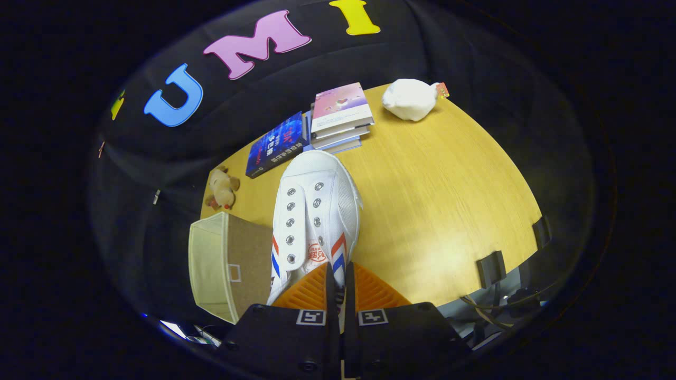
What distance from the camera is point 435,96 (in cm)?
34.9

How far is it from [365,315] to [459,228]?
30.4 centimetres

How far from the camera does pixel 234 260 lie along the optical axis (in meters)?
0.263

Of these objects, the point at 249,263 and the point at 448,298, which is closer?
the point at 448,298

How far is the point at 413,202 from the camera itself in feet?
1.112

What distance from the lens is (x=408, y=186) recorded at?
0.361 meters

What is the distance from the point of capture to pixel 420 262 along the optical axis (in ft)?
0.912

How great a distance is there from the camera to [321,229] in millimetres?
136

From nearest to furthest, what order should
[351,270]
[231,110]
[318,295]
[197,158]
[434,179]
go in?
[318,295] → [351,270] → [434,179] → [231,110] → [197,158]

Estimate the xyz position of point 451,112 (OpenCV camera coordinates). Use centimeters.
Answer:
(34.8, -30.7, 40.5)

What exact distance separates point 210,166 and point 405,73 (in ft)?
4.062

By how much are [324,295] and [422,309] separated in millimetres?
59

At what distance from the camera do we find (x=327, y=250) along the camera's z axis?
131 mm

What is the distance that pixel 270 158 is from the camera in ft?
1.651

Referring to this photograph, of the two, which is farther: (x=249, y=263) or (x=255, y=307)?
(x=249, y=263)

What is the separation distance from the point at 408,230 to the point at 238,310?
37.5 centimetres

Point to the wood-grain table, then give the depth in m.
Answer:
(438, 211), 0.309 m

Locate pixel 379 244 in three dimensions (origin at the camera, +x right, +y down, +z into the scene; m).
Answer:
(0.075, 0.109, 0.326)
